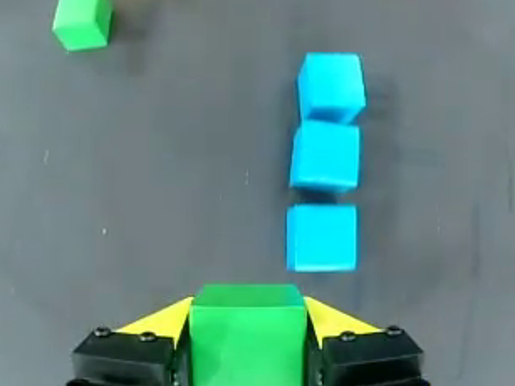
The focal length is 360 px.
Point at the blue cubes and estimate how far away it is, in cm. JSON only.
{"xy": [326, 158], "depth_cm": 17.0}
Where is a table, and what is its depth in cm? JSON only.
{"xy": [84, 205], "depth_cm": 18.7}
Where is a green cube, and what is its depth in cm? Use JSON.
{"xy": [247, 356], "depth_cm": 7.7}
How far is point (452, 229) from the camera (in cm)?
19.5
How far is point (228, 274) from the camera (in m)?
0.184
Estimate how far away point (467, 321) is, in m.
0.184
